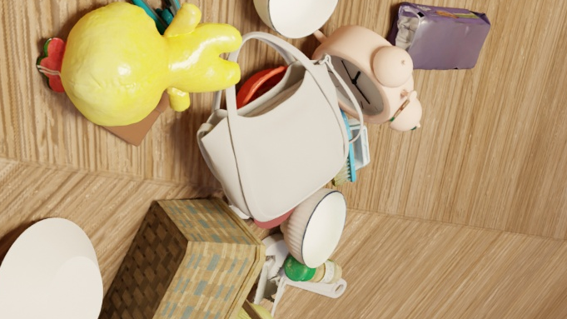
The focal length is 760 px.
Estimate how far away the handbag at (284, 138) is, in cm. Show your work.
Edge pixels: (324, 58), (247, 217)
Actual size across the view ≈ 21.4 cm
Apparent size = sqrt((324 - 247)^2 + (217 - 58)^2) = 177 px
Depth = focal length * actual size / apparent size = 760 * 21.4 / 177 = 91.9 cm
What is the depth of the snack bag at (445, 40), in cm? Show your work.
Edge pixels: (389, 33), (483, 44)
Actual size across the view ≈ 14.3 cm
Apparent size = sqrt((483 - 389)^2 + (44 - 33)^2) = 95 px
Depth = focal length * actual size / apparent size = 760 * 14.3 / 95 = 114.4 cm
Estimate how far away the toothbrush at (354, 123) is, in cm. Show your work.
Edge pixels: (345, 122), (420, 126)
Actual size across the view ≈ 11.5 cm
Apparent size = sqrt((420 - 345)^2 + (126 - 122)^2) = 75 px
Depth = focal length * actual size / apparent size = 760 * 11.5 / 75 = 116.5 cm
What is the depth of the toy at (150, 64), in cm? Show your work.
Edge pixels: (49, 77), (236, 28)
Actual size across the view ≈ 20.0 cm
Apparent size = sqrt((236 - 49)^2 + (77 - 28)^2) = 193 px
Depth = focal length * actual size / apparent size = 760 * 20.0 / 193 = 78.8 cm
